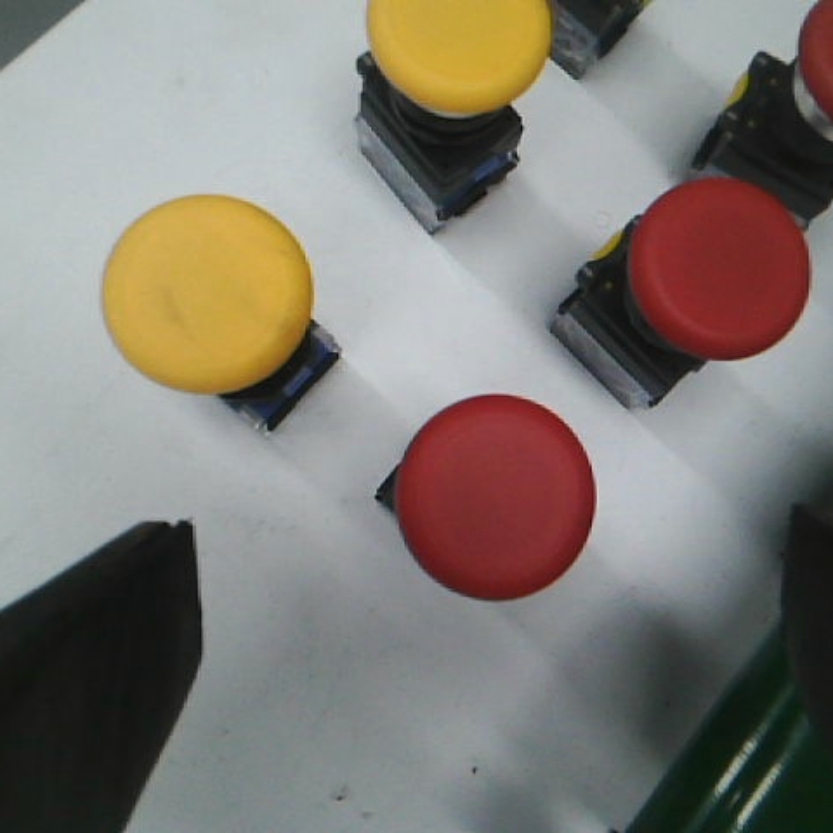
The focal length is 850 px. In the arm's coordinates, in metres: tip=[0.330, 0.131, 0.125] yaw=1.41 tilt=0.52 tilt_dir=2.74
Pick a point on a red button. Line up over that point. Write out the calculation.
Red button: at (495, 498)
Spot straight below the gripper: (450, 592)
Gap right in the picture ≈ 0.008 m
Gap up in the picture ≈ 0.018 m
Picture right, in the arm's axes = (cos(yaw), sin(yaw)) = (cos(1.41), sin(1.41)) = (0.160, 0.987)
Picture up, in the arm's axes = (-sin(yaw), cos(yaw)) = (-0.987, 0.160)
Move = gap right · picture right + gap up · picture up = 0.008 · (0.160, 0.987) + 0.018 · (-0.987, 0.160) = (-0.016, 0.011) m
Target = tip + move = (0.330, 0.131) + (-0.016, 0.011) = (0.314, 0.142) m
Distance to move = √((-0.016)² + 0.011²) = 0.019 m
Lined up already (within 0.02 m)? 0.019 < 0.02, so yes
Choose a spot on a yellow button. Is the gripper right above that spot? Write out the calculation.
Yellow button: at (205, 276)
Spot straight below the gripper: (450, 592)
Gap right in the picture ≈ -0.048 m
Gap up in the picture ≈ 0.057 m
Picture right, in the arm's axes = (cos(yaw), sin(yaw)) = (cos(1.41), sin(1.41)) = (0.160, 0.987)
Picture up, in the arm's axes = (-sin(yaw), cos(yaw)) = (-0.987, 0.160)
Move = gap right · picture right + gap up · picture up = -0.048 · (0.160, 0.987) + 0.057 · (-0.987, 0.160) = (-0.064, -0.038) m
Target = tip + move = (0.330, 0.131) + (-0.064, -0.038) = (0.266, 0.093) m
Distance to move = √((-0.064)² + (-0.038)²) = 0.074 m
Lined up (within 0.02 m)? 0.074 ≥ 0.02, so no
